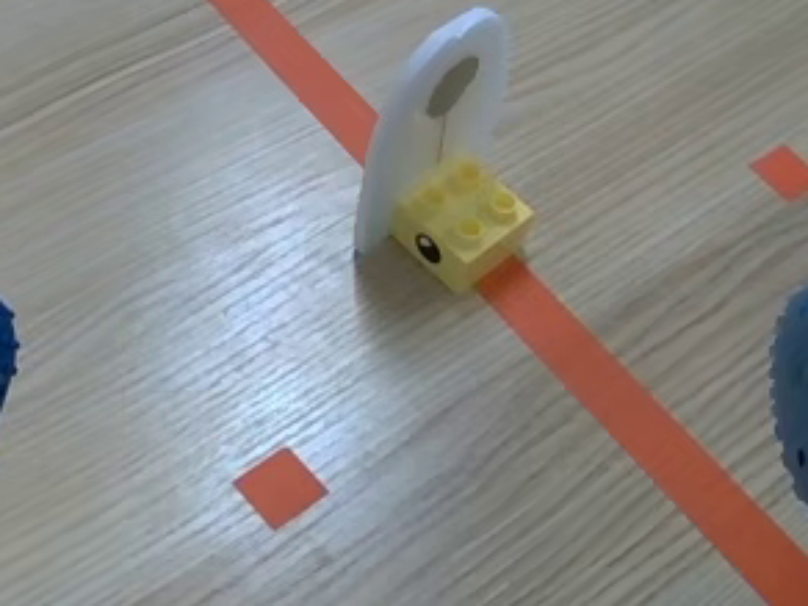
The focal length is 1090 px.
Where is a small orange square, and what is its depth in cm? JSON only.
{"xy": [283, 491], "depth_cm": 31.9}
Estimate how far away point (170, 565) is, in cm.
30.7
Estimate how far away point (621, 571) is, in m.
0.31
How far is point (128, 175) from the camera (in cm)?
38.5
